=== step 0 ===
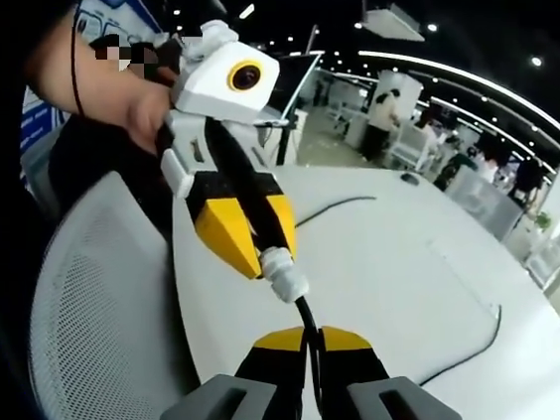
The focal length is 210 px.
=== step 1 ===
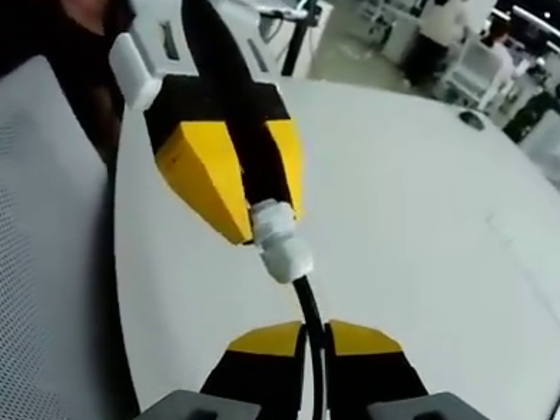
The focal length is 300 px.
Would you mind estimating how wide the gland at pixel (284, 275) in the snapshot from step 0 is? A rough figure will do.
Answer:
My estimate is 0.02 meters.
